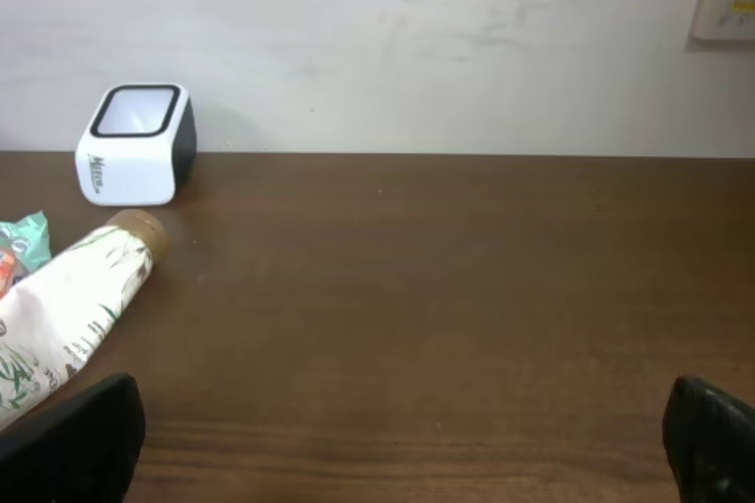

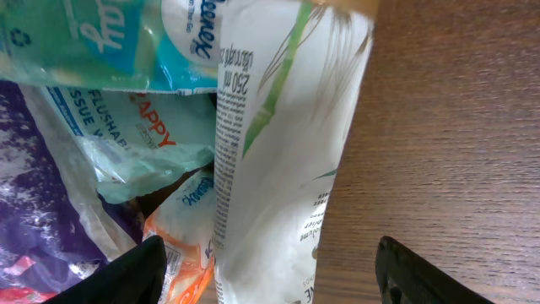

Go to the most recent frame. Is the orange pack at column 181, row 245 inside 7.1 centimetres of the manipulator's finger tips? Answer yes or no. yes
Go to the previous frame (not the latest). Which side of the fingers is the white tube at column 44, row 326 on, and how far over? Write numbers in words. left: twenty centimetres
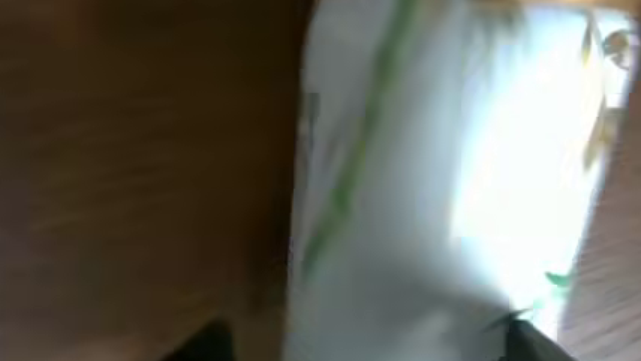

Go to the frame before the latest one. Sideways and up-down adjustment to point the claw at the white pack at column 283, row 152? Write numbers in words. right: one centimetre; up: three centimetres
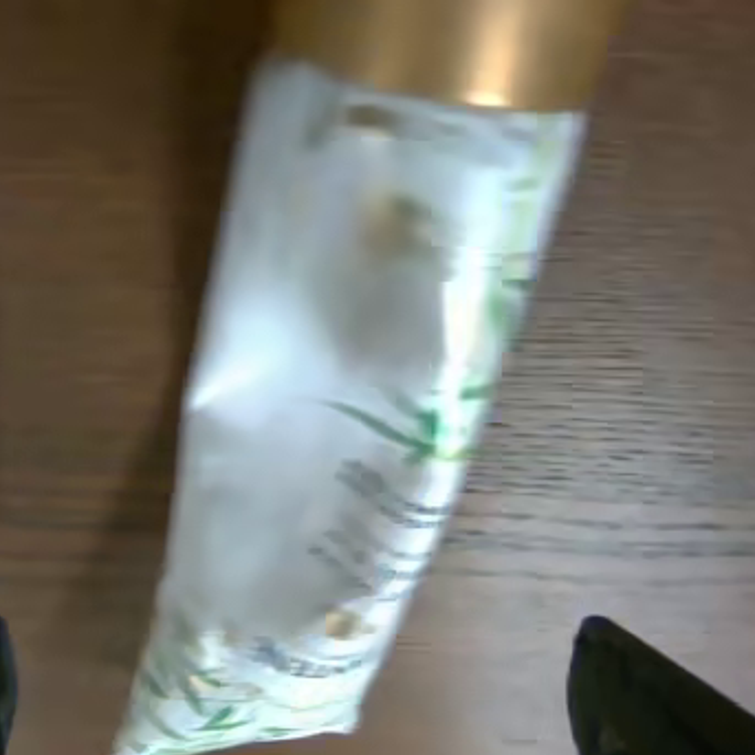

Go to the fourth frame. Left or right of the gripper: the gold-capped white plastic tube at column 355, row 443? right
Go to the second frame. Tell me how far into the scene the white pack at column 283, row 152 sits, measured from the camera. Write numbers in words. nine centimetres
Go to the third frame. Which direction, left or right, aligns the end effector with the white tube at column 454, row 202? right
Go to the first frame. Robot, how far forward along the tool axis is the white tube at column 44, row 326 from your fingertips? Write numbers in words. sixteen centimetres
